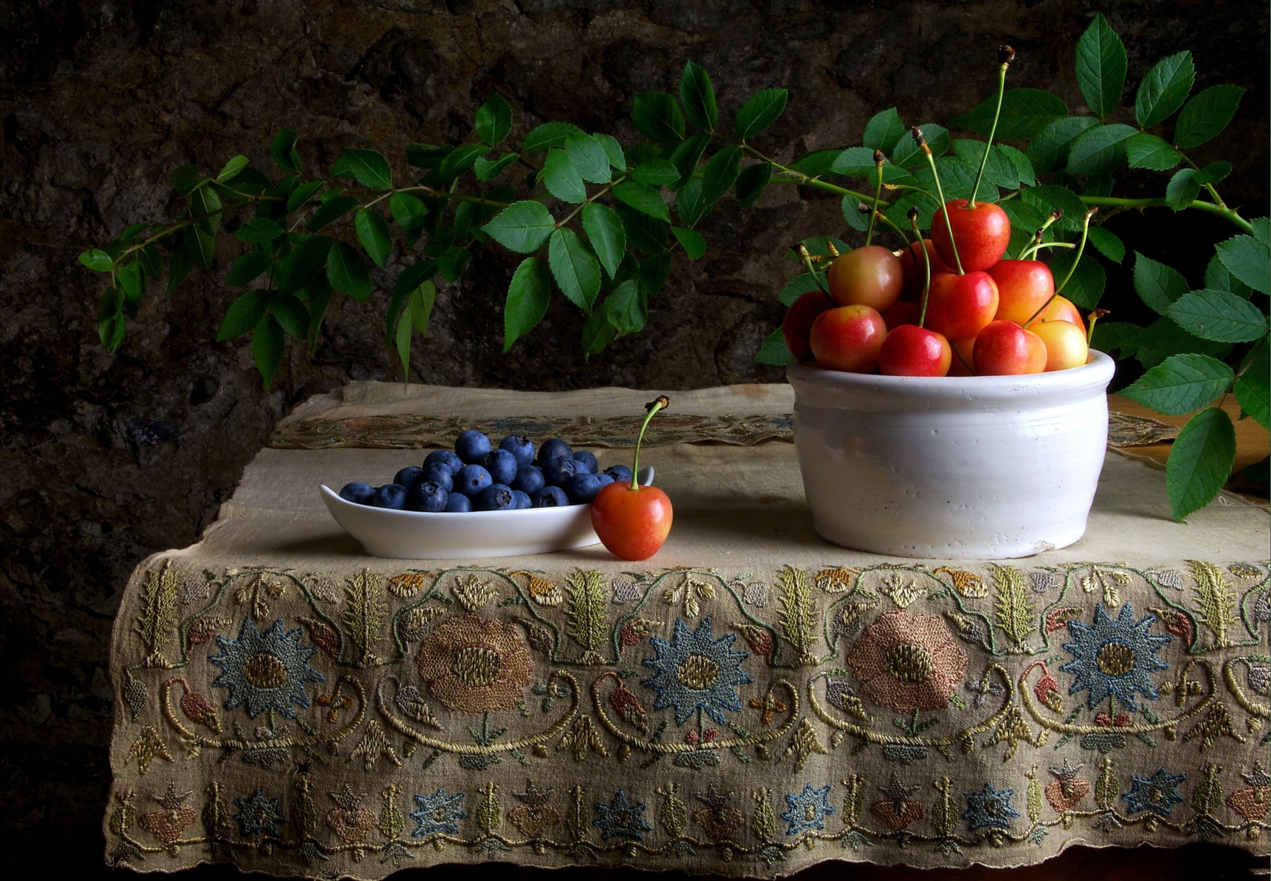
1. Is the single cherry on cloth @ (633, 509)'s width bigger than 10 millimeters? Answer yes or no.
Yes
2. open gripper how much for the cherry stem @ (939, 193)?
2 millimeters
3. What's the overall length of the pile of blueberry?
95 millimeters
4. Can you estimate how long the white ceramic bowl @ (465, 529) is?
101 millimeters
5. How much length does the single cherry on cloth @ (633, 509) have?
52 millimeters
